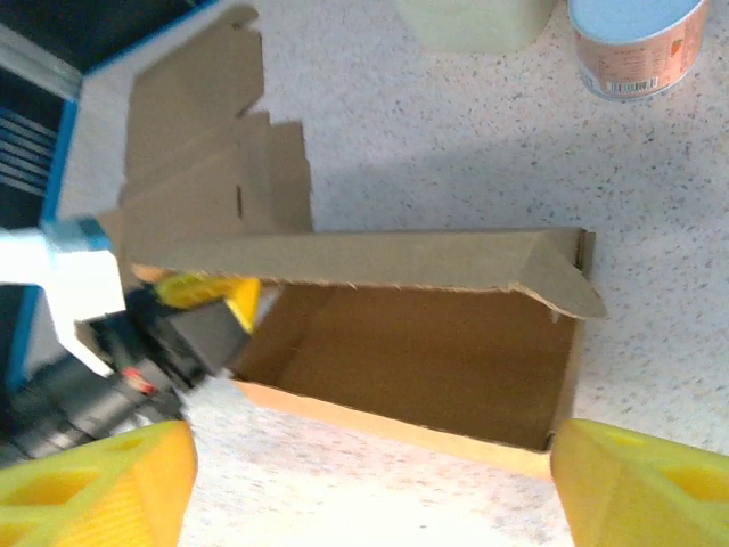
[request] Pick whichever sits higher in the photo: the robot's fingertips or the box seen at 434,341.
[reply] In the photo, the box seen at 434,341 appears higher than the robot's fingertips.
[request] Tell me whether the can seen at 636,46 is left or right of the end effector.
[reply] That's right.
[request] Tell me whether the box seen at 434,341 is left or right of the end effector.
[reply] That's right.
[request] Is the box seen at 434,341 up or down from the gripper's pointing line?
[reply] For pointing at the box seen at 434,341, the required vertical shift in the gripper's frame is down.
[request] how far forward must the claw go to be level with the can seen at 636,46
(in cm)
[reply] I'd say 22.4 centimeters.
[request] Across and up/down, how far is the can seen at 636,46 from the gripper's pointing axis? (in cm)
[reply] The gripper should go 15.6 centimeters to the right and 8.0 centimeters up.
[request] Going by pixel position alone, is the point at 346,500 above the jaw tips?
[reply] No.
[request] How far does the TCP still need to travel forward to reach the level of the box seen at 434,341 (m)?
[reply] 0.198 meters along the approach axis.
